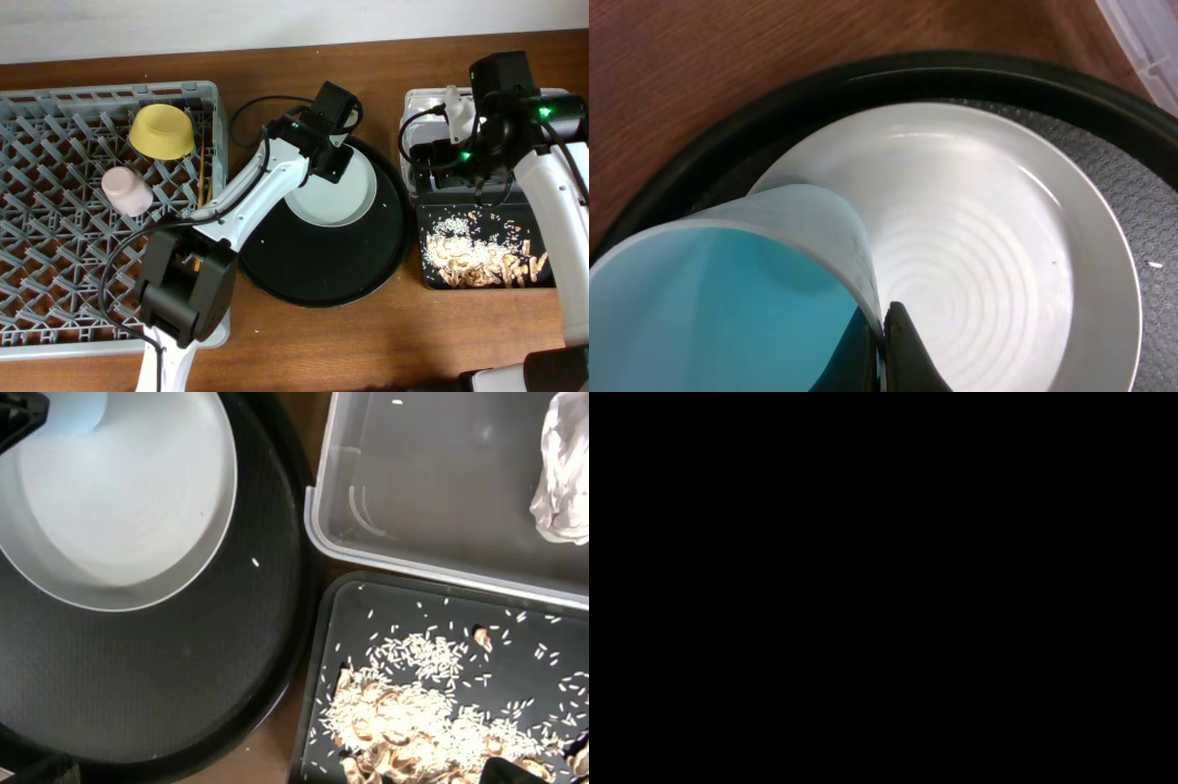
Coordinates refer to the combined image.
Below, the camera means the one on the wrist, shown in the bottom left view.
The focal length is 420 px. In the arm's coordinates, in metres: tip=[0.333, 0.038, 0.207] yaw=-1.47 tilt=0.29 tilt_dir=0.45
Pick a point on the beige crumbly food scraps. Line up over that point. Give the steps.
Beige crumbly food scraps: at (422, 729)
Spot straight below the gripper: (306, 628)
Error right in the picture ≈ 0.085 m
Error up in the picture ≈ -0.074 m
Picture right, in the arm's axes = (cos(yaw), sin(yaw)) = (cos(-1.47), sin(-1.47)) = (0.101, -0.995)
Picture up, in the arm's axes = (-sin(yaw), cos(yaw)) = (0.995, 0.101)
Move = error right · picture right + error up · picture up = 0.085 · (0.101, -0.995) + (-0.074) · (0.995, 0.101) = (-0.065, -0.092) m
New position = tip + move = (0.333, 0.038) + (-0.065, -0.092) = (0.268, -0.054) m
Length of the move = √((-0.065)² + (-0.092)²) = 0.113 m
Lined up to begin with (within 0.02 m)? 0.113 ≥ 0.02, so no
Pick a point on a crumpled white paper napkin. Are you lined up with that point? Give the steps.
Crumpled white paper napkin: at (578, 476)
Spot straight below the gripper: (306, 628)
Error right in the picture ≈ 0.146 m
Error up in the picture ≈ 0.094 m
Picture right, in the arm's axes = (cos(yaw), sin(yaw)) = (cos(-1.47), sin(-1.47)) = (0.101, -0.995)
Picture up, in the arm's axes = (-sin(yaw), cos(yaw)) = (0.995, 0.101)
Move = error right · picture right + error up · picture up = 0.146 · (0.101, -0.995) + 0.094 · (0.995, 0.101) = (0.108, -0.136) m
New position = tip + move = (0.333, 0.038) + (0.108, -0.136) = (0.441, -0.098) m
Length of the move = √(0.108² + (-0.136)²) = 0.174 m
Lined up (within 0.02 m)? 0.174 ≥ 0.02, so no
